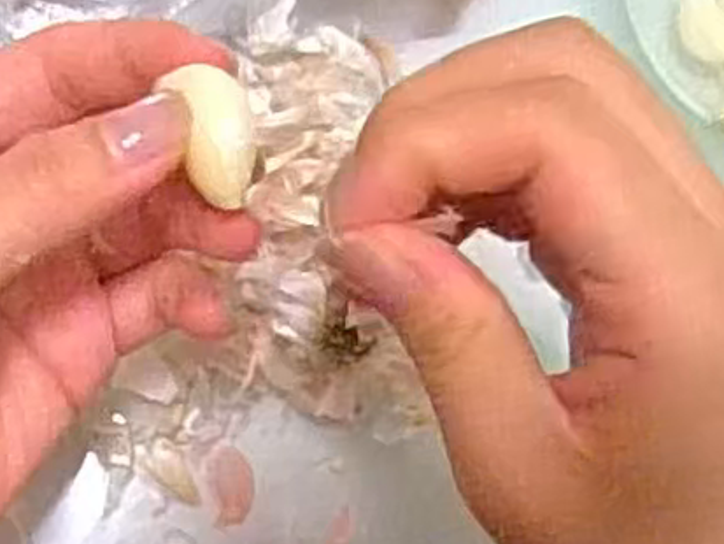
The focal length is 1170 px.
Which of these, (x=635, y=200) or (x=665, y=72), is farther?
(x=665, y=72)

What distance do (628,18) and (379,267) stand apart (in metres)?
0.19

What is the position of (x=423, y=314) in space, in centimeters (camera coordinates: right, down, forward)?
(1.0, 0.7, 19.9)

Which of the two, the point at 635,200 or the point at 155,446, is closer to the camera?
the point at 635,200

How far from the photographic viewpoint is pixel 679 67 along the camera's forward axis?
35.7 centimetres

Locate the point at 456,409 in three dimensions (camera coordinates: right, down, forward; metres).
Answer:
(0.016, 0.024, 0.203)

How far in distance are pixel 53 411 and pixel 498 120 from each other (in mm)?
114

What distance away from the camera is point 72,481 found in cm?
31.1

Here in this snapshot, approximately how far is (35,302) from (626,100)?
12.2 cm

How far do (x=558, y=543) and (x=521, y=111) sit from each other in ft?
0.25

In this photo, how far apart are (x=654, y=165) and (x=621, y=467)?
4.9 cm

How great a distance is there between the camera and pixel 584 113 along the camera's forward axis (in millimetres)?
189

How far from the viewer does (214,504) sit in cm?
31.2

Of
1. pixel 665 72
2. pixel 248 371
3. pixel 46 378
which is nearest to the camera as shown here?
pixel 46 378

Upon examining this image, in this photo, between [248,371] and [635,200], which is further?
[248,371]

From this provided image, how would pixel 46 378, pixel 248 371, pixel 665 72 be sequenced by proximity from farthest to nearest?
pixel 665 72 > pixel 248 371 > pixel 46 378

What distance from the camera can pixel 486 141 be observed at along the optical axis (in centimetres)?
18.6

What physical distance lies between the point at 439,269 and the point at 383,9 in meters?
0.17

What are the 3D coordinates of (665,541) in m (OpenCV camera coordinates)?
(0.052, 0.046, 0.206)

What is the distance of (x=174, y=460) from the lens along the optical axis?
0.31m

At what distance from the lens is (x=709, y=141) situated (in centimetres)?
36.3

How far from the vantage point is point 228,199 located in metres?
0.20

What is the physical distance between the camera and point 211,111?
0.20m
